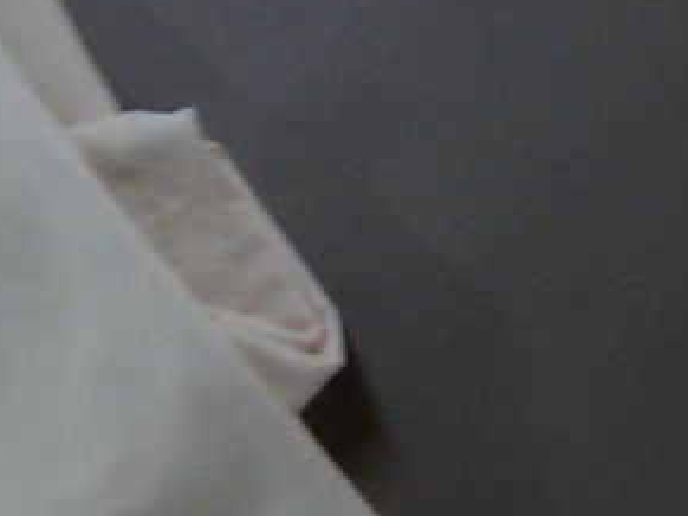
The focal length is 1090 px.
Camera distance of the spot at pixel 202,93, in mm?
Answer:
About 214 millimeters
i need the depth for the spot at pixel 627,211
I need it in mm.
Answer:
About 203 millimeters
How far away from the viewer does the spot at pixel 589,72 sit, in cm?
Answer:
About 20.6 centimeters
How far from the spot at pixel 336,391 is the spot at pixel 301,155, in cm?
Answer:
About 4.6 centimeters
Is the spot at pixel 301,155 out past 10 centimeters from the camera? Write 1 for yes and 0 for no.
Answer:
1
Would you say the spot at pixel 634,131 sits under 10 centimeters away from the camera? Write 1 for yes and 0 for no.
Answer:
0
